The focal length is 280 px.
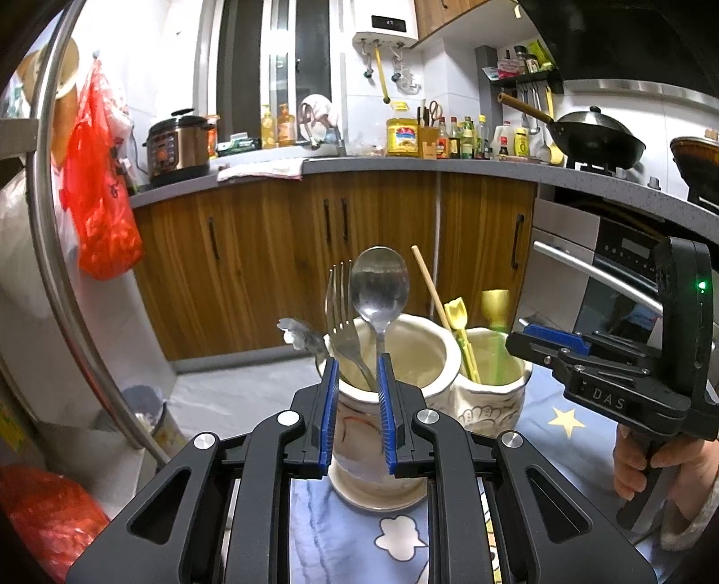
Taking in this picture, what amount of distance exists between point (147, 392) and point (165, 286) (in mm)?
433

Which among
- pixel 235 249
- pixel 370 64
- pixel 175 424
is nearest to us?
pixel 175 424

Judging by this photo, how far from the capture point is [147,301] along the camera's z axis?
84.4 centimetres

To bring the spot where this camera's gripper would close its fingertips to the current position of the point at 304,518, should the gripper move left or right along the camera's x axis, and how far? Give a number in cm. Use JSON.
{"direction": "left", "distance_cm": 4.7}

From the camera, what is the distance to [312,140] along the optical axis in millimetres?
1045

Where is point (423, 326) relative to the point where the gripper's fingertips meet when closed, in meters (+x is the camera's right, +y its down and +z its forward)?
(0.042, -0.015, 0.050)

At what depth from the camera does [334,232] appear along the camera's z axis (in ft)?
3.14

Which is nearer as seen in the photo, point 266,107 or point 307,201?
point 307,201

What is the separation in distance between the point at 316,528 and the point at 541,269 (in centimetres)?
69.3

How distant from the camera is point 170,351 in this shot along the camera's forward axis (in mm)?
962

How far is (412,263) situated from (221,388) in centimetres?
93.4

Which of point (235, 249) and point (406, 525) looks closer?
point (406, 525)

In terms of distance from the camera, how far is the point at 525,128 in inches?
37.85

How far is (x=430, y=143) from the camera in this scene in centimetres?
122.3

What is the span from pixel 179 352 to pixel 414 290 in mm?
1048

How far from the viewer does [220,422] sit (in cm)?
83.2

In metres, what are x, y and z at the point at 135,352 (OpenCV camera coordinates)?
(-0.802, 0.198, 0.731)

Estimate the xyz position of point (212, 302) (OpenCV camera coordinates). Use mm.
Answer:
(-552, 19, 932)

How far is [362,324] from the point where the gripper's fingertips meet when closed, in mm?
59

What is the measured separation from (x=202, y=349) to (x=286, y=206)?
675 mm

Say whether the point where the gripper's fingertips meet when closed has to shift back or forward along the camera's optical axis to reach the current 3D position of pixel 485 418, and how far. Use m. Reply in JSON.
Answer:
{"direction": "forward", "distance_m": 0.043}

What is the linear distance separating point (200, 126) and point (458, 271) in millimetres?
1147

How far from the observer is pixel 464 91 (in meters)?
1.09

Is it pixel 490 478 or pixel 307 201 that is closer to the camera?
pixel 490 478

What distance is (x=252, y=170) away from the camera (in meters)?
0.76

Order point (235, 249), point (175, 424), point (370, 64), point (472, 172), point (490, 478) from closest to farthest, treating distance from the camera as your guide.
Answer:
point (490, 478), point (175, 424), point (472, 172), point (235, 249), point (370, 64)

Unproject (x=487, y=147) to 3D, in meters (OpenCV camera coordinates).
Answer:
(0.592, -0.697, 1.060)
